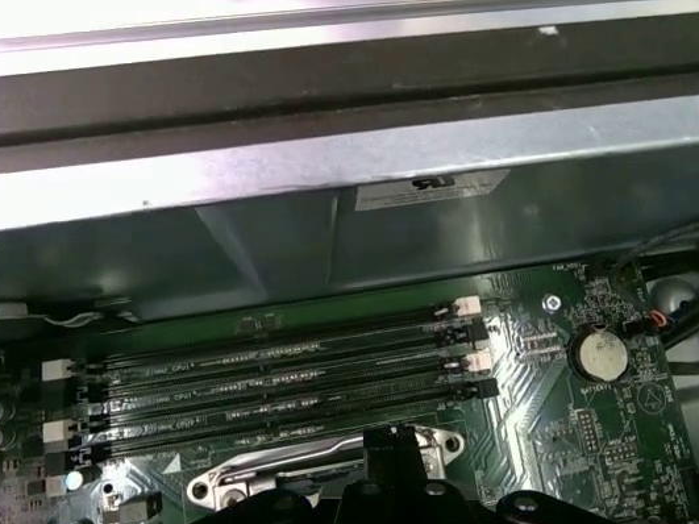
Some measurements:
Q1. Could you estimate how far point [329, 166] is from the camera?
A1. 6.2 centimetres

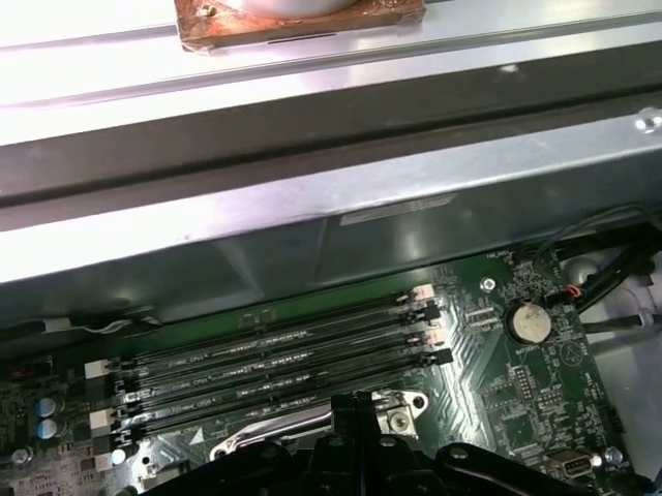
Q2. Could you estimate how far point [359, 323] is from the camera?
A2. 20.0 centimetres

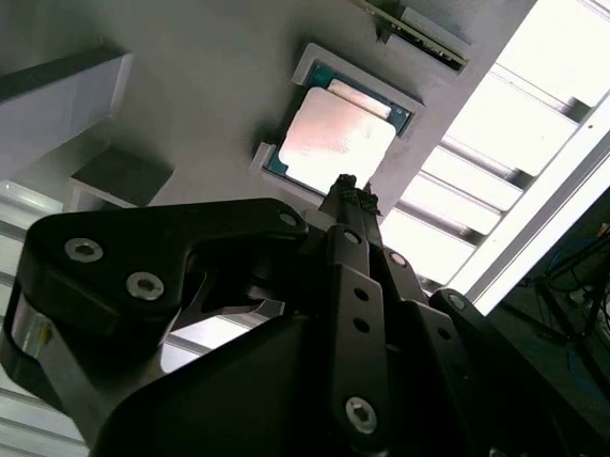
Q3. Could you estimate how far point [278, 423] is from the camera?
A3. 6.4 centimetres

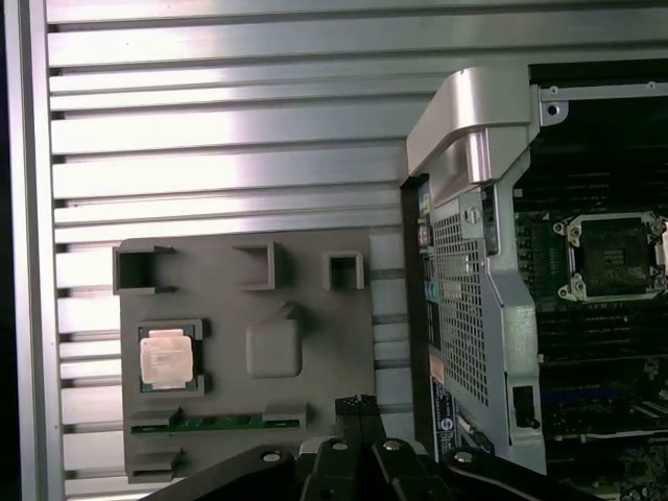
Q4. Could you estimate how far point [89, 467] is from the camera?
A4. 35.9 centimetres

